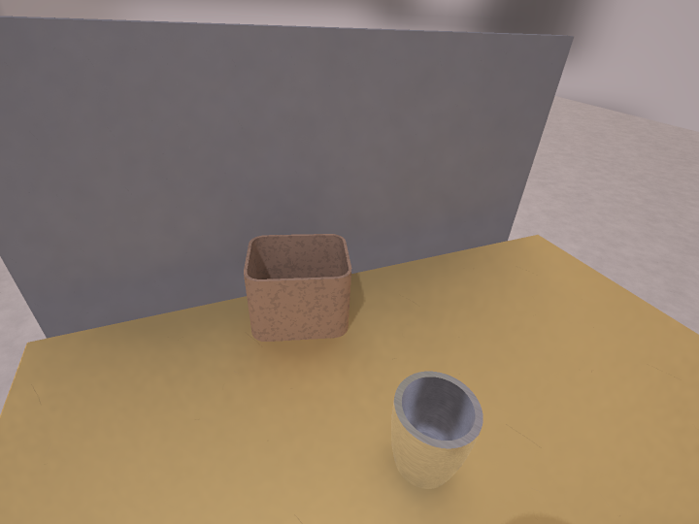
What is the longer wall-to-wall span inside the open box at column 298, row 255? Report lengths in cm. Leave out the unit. 8.8
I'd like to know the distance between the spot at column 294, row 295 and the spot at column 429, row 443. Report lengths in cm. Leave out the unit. 16.4
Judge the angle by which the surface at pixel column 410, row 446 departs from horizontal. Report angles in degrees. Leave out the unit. 88
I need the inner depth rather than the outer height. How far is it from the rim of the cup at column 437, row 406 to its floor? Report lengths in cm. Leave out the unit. 5.5
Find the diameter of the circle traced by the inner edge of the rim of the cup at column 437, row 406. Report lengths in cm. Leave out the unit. 4.5
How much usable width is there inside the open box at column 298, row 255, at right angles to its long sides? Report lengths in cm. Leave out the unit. 7.1
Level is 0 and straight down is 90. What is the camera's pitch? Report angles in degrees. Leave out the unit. 34
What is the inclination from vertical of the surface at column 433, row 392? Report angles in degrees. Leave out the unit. 2
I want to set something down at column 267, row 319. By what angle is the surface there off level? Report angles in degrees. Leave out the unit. 90
